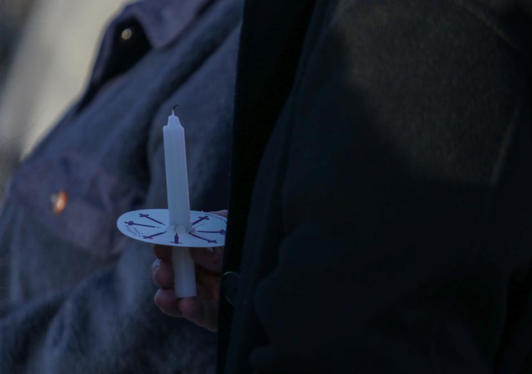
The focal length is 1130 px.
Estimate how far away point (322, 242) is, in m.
0.511
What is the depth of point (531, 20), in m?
0.514
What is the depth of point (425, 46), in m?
0.515
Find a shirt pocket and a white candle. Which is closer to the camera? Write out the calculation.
Shirt pocket: at (77, 201), depth ~ 94.7 cm
White candle: at (179, 205), depth ~ 60.9 cm
Depths: 60.9 < 94.7
Answer: white candle
